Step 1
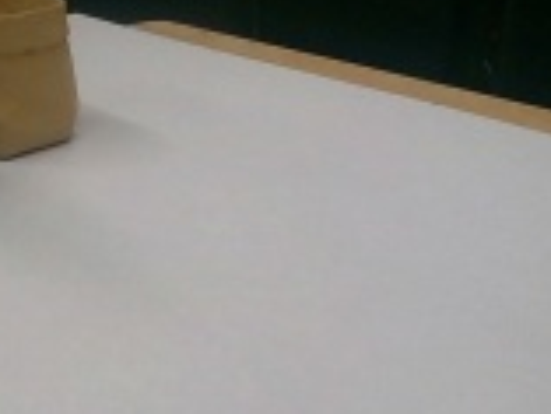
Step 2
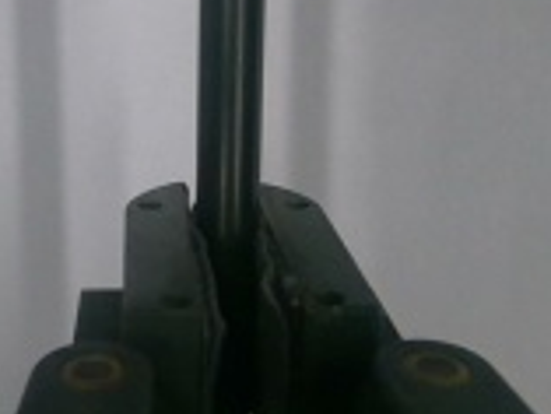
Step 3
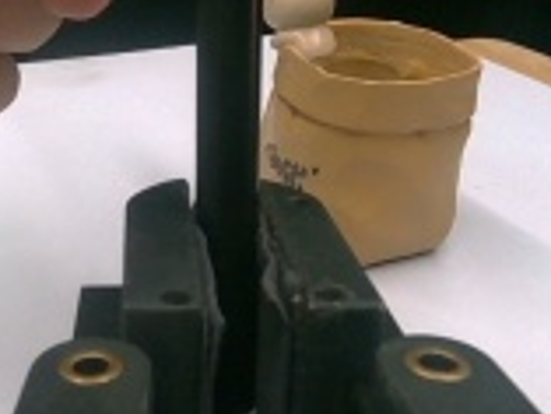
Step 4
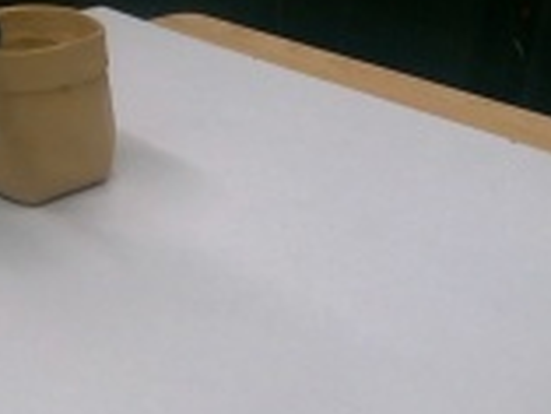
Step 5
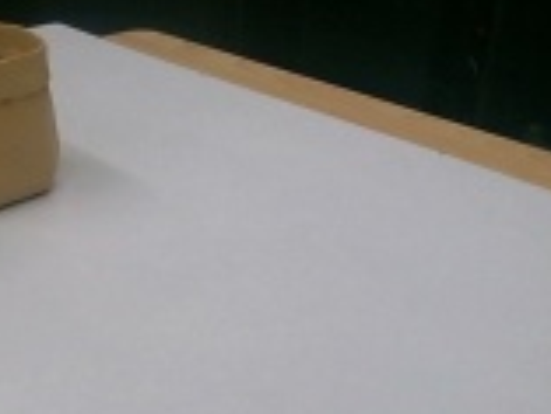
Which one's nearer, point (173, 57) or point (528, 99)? Point (173, 57).
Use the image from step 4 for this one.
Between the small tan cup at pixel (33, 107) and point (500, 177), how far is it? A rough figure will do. Roughly 232 mm.
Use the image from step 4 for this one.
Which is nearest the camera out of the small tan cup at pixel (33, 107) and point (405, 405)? Point (405, 405).
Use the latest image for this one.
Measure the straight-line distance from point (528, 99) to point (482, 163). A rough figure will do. Roughly 1334 mm.
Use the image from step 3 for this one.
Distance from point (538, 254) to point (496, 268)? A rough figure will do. Roughly 23 mm.
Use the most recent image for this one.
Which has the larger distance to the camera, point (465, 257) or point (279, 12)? Point (279, 12).
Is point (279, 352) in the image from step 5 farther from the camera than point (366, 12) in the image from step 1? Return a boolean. False
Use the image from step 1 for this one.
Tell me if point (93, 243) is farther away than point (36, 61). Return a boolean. False
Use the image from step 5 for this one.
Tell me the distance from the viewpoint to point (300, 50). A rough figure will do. Roughly 1649 mm.
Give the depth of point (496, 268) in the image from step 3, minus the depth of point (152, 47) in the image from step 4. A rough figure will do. -270 mm.
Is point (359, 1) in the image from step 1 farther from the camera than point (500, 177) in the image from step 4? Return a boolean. True
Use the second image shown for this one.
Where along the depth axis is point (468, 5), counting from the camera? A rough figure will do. Roughly 152 mm.
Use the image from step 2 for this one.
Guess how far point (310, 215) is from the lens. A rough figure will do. Roughly 98 mm.
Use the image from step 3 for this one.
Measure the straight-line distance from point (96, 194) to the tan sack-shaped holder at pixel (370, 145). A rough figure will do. Roughly 129 mm.
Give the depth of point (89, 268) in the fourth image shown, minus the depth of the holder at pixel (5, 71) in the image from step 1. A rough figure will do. -66 mm.
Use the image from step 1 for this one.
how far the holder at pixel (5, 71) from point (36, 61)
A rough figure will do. Roughly 17 mm.
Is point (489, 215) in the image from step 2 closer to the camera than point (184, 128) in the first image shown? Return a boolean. True
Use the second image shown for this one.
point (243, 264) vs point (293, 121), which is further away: Point (293, 121).
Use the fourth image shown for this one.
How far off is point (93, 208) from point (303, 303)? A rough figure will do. Roughly 116 mm.
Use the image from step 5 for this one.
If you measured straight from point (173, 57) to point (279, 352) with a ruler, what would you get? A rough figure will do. Roughly 431 mm.
